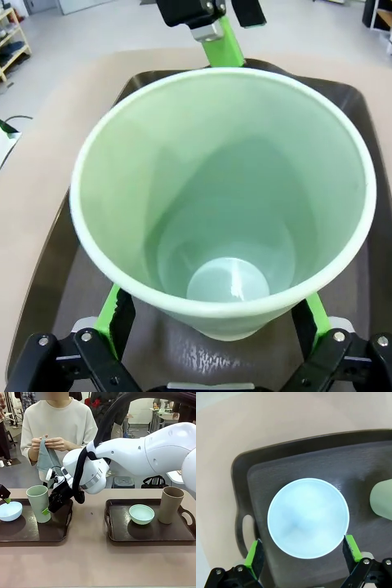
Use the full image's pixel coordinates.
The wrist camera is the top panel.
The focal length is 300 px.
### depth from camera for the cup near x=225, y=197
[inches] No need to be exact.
6

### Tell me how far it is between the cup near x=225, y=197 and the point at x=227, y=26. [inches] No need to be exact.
4

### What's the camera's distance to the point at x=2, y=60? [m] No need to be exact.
2.34

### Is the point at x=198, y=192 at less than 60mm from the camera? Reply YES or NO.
NO.

